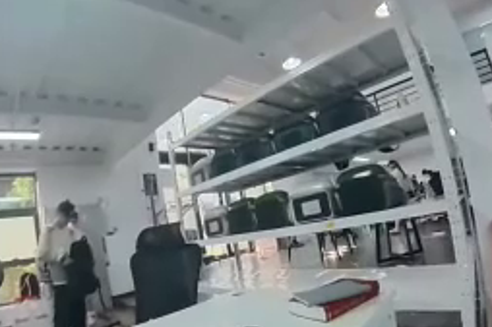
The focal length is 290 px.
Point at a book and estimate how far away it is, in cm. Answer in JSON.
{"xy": [322, 304], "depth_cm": 85.3}
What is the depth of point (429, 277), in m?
1.48
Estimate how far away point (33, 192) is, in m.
4.77
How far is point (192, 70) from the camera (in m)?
3.35
